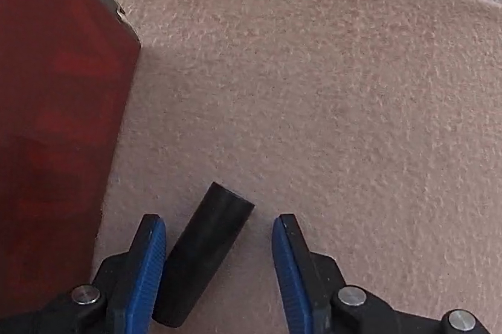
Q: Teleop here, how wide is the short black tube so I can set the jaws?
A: Around 17 millimeters across.
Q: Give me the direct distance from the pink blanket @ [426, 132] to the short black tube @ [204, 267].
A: Roughly 94 millimeters.
